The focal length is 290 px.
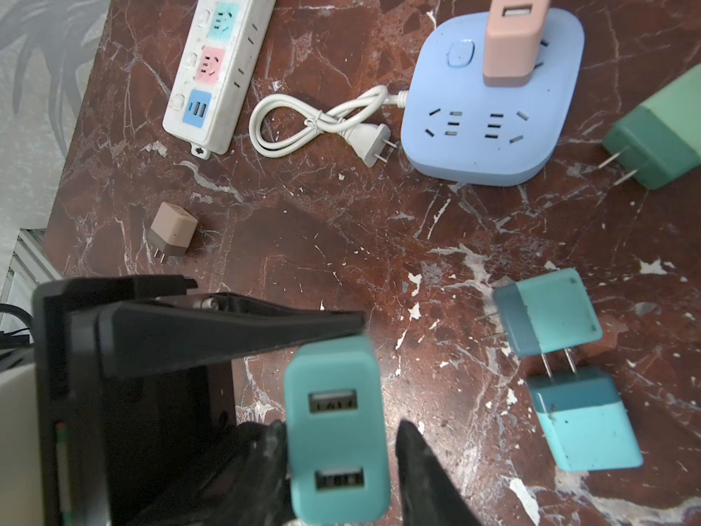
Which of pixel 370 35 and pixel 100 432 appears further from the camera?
pixel 370 35

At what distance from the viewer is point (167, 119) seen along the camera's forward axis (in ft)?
1.052

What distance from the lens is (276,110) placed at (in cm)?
30.1

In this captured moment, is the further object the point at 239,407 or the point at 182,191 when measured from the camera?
the point at 182,191

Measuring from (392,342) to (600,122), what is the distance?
0.197 m

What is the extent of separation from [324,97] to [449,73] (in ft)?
0.390

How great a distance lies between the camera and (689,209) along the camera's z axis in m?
0.181

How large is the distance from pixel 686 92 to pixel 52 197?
82.4 centimetres

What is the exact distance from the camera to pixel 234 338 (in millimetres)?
93

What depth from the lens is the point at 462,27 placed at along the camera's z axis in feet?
0.678

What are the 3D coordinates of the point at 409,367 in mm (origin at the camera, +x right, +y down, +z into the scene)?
(45, 78, 236)

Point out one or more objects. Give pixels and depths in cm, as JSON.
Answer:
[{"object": "teal two-port plug", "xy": [333, 378], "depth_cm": 7.7}]

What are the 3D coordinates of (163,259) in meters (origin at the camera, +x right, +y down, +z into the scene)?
(-0.215, -0.004, 0.331)

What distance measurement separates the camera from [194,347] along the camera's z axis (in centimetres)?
9.1

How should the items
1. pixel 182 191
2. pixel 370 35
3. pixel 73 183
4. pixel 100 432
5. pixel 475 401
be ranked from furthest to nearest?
pixel 73 183
pixel 182 191
pixel 370 35
pixel 475 401
pixel 100 432

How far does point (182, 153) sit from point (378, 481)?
39.2 cm

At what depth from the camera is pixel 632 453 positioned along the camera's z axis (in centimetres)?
16.4

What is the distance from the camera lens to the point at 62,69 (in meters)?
0.480
